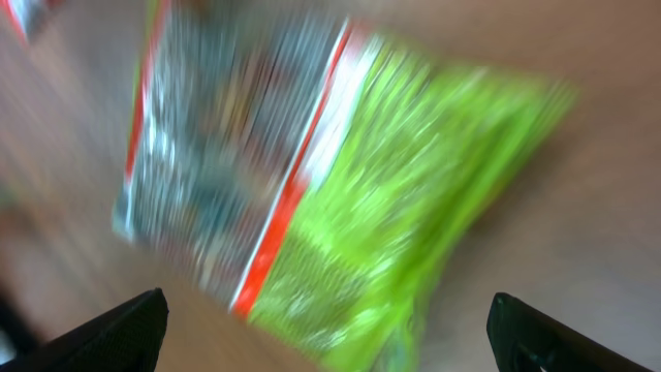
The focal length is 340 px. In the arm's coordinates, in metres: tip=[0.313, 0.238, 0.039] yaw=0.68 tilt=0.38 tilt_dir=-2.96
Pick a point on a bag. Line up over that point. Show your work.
Bag: pixel (328, 146)
Going straight down, the gripper lands at: (366, 241)
Gap right in the image ≈ -0.018 m
Gap up in the image ≈ 0.039 m
Image right, in the arm's axes = (cos(yaw), sin(yaw)) = (cos(0.68), sin(0.68)) = (0.778, 0.629)
Image up, in the arm's axes = (-sin(yaw), cos(yaw)) = (-0.629, 0.778)
Move = gap right × image right + gap up × image up = -0.018 × (0.778, 0.629) + 0.039 × (-0.629, 0.778) = (-0.039, 0.019) m
Goal = tip + move = (0.313, 0.238) + (-0.039, 0.019) = (0.274, 0.257) m
Distance to move = √((-0.039)² + 0.019²) = 0.043 m
Lined up before the move (within 0.02 m)? 0.043 ≥ 0.02, so no
